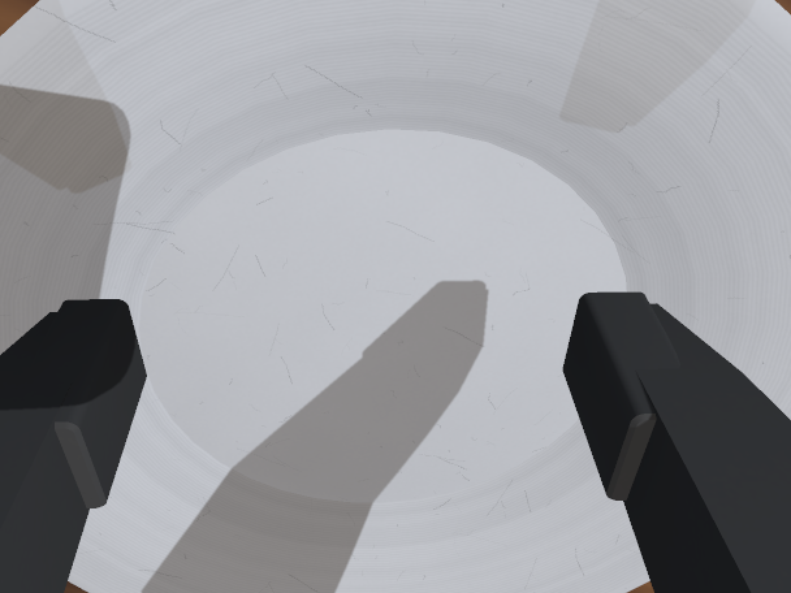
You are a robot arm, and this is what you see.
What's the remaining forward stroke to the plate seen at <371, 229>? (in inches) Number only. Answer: 1.0
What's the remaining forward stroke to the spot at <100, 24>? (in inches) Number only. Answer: 0.5
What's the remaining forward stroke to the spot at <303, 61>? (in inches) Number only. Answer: 0.8
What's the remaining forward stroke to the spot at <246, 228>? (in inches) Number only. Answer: 1.0
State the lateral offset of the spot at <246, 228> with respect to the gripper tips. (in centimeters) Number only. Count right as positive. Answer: -1.8
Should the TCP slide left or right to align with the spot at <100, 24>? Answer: left
